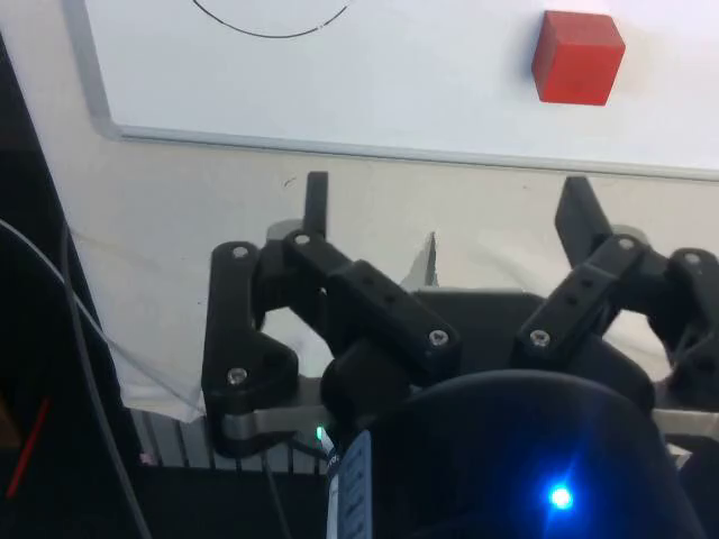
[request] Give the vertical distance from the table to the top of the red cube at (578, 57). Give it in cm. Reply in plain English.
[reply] Its top is 5.7 cm up.
